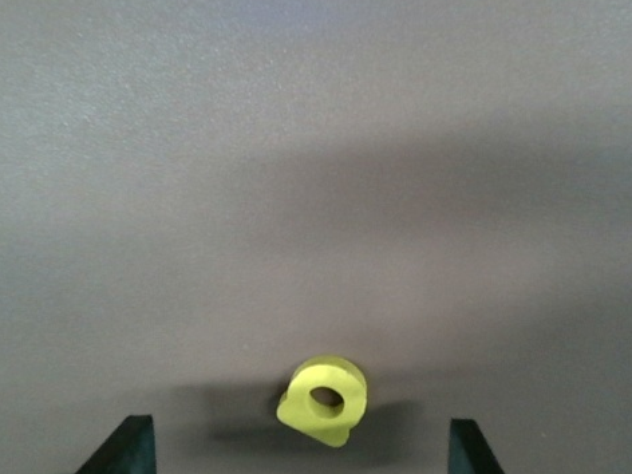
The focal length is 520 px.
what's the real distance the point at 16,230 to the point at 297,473 4.7in
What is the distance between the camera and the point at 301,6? 5.7in
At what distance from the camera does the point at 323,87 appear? 5.9in
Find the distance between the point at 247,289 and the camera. 6.4in
